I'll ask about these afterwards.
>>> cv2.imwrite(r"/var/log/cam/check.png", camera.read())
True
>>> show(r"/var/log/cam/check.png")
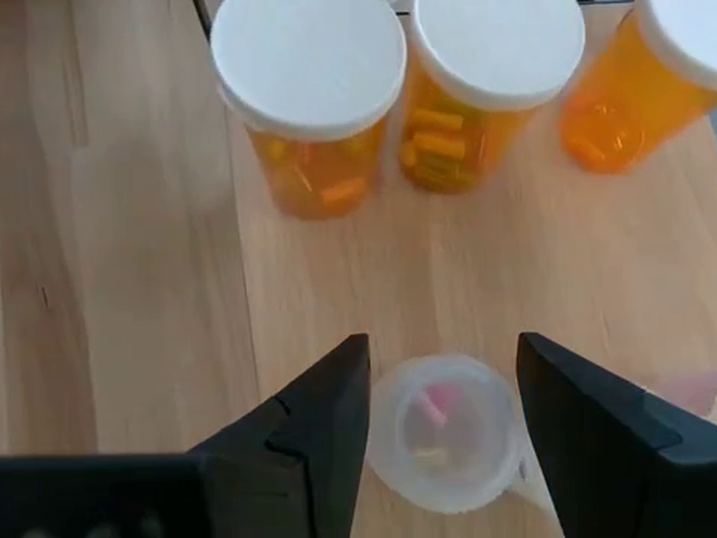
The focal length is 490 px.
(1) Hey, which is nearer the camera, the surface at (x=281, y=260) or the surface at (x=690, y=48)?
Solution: surface at (x=690, y=48)
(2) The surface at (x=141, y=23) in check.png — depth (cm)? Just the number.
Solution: 35.8
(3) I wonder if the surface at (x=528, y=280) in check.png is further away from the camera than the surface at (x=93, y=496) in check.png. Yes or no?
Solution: Yes.
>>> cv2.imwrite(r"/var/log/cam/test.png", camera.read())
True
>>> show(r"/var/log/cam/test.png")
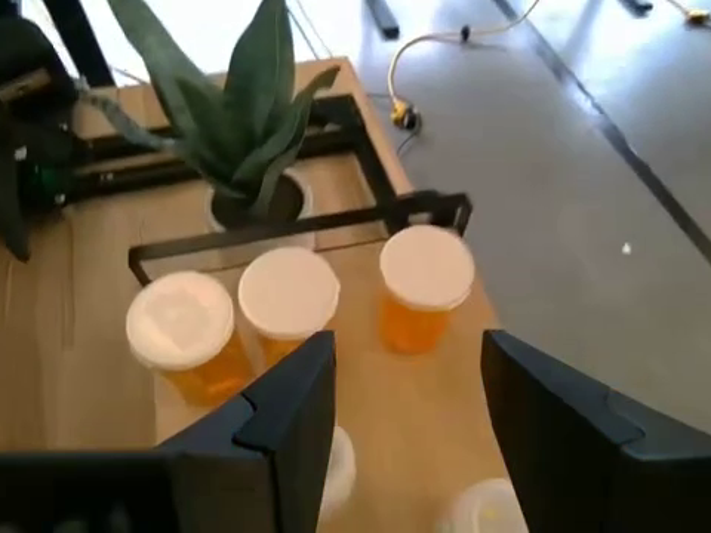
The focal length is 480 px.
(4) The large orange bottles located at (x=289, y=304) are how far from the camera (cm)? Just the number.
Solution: 21.3
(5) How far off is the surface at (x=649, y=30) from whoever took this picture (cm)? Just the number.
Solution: 233.1
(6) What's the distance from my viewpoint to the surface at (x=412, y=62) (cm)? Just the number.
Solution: 210.9
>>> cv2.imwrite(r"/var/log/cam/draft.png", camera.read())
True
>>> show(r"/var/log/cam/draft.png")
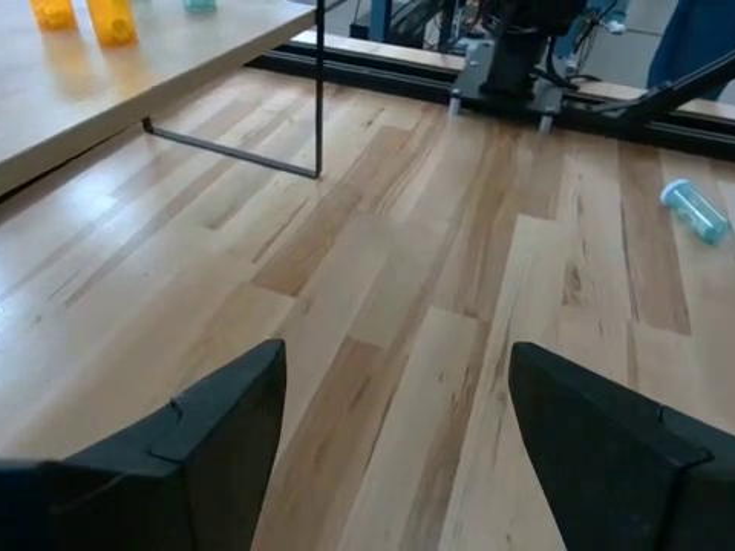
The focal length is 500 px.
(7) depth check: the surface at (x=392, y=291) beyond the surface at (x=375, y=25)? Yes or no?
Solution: No.
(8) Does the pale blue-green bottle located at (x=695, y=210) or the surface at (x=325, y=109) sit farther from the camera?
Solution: surface at (x=325, y=109)
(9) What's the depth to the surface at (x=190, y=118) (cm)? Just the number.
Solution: 54.7
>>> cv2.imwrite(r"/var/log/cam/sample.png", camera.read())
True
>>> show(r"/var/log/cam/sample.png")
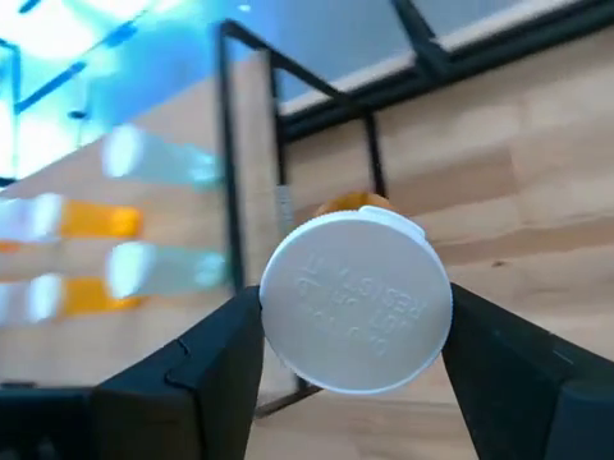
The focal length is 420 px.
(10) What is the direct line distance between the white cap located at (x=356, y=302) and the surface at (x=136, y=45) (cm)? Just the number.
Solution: 219.1
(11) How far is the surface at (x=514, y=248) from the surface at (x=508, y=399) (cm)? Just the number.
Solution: 24.9
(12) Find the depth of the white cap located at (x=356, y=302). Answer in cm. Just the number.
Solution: 9.6
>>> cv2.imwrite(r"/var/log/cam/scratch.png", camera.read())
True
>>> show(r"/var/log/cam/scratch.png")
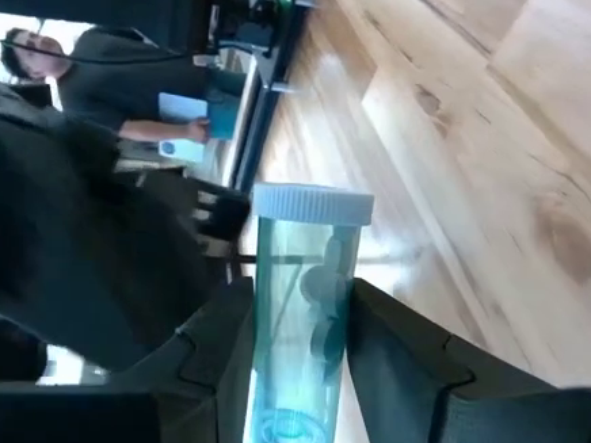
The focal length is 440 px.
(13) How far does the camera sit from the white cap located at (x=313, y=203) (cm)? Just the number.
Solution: 8.7
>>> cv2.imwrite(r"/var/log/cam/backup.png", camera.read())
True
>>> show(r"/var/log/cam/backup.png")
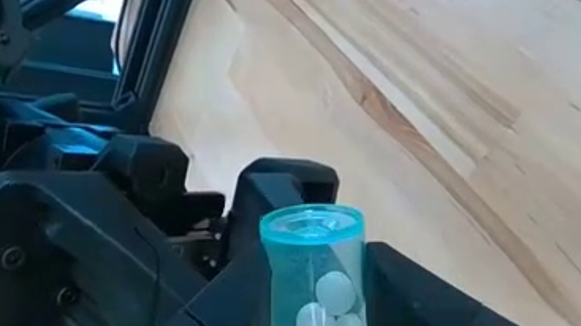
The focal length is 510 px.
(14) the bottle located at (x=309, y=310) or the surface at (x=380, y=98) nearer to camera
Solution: bottle located at (x=309, y=310)
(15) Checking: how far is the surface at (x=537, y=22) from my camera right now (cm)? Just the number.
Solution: 22.0
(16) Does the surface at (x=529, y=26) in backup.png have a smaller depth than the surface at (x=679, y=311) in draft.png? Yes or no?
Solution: Yes.
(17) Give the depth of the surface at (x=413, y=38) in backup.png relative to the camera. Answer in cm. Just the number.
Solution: 27.4
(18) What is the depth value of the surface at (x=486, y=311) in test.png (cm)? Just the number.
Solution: 28.8
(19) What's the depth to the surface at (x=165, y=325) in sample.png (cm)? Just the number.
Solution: 27.5
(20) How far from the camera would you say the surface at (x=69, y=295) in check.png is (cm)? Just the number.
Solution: 30.5
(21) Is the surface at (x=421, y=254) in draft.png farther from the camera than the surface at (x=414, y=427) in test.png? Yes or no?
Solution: Yes.
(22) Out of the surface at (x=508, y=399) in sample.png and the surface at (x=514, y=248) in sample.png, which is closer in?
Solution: surface at (x=508, y=399) in sample.png
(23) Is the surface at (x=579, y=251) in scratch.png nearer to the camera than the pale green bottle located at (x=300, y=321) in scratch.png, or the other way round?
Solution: pale green bottle located at (x=300, y=321) in scratch.png
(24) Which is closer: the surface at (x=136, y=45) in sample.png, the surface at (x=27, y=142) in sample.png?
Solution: surface at (x=136, y=45) in sample.png
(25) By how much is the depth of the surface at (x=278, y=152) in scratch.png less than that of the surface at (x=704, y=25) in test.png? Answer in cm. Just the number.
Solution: 179.7
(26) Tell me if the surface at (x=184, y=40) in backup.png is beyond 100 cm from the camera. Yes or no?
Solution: No.
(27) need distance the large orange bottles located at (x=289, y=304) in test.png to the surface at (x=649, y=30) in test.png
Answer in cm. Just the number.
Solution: 285.8
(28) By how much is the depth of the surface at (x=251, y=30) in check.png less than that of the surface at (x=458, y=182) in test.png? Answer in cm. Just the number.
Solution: 161.9
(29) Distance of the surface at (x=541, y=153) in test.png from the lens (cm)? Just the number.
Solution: 183.0
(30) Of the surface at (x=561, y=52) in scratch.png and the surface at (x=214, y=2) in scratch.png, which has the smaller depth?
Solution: surface at (x=561, y=52) in scratch.png
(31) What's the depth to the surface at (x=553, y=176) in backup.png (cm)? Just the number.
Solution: 21.3
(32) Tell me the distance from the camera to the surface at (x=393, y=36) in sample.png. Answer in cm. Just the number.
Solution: 35.9
